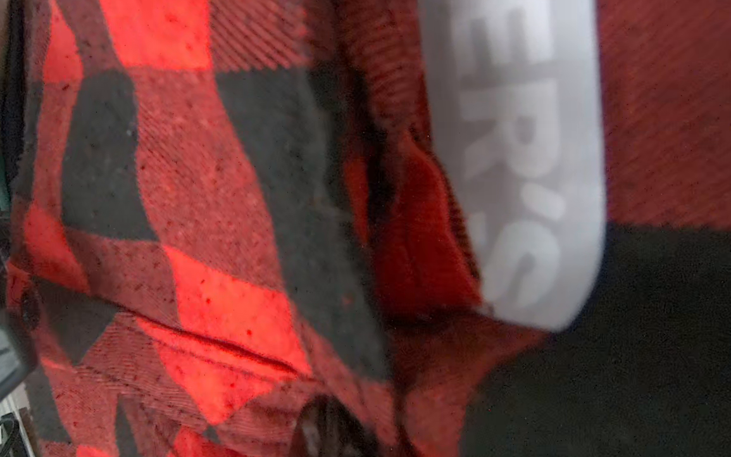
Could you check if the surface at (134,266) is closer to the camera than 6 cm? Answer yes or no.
no

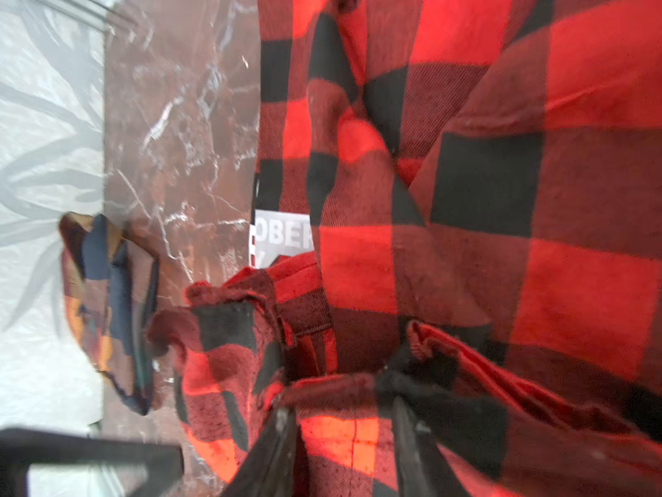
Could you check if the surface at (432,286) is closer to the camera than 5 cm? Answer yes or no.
no

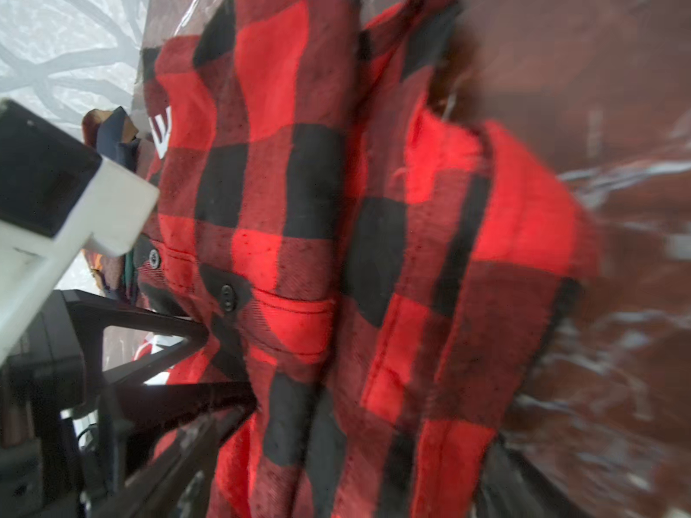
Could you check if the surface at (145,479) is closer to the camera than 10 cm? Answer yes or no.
yes

